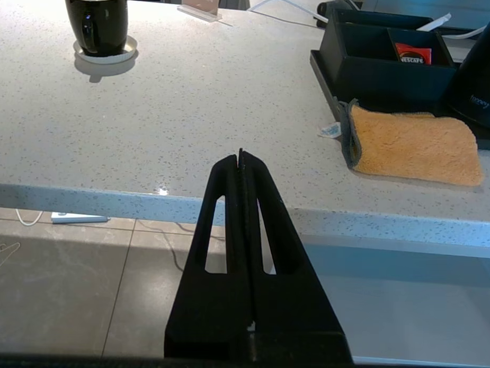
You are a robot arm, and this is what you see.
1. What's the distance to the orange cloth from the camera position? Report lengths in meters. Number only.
0.382
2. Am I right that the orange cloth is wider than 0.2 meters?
no
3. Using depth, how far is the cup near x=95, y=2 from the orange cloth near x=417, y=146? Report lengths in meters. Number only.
0.454
